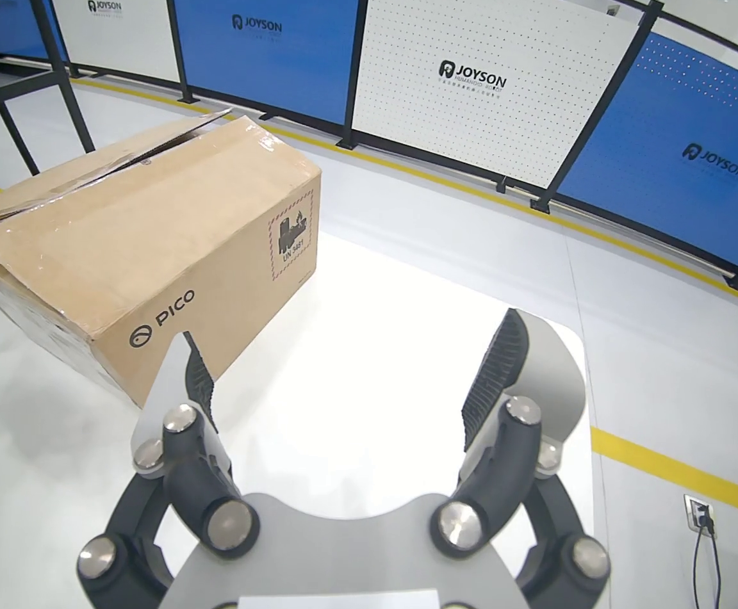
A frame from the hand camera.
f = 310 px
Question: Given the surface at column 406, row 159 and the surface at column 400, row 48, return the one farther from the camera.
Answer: The surface at column 406, row 159.

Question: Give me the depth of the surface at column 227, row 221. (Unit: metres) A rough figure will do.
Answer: 0.3 m.

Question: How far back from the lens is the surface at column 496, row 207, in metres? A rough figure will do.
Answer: 2.1 m.

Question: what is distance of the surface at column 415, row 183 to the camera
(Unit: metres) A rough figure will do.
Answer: 2.1 m.

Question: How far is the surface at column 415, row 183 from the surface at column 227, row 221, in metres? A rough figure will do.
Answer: 2.0 m.

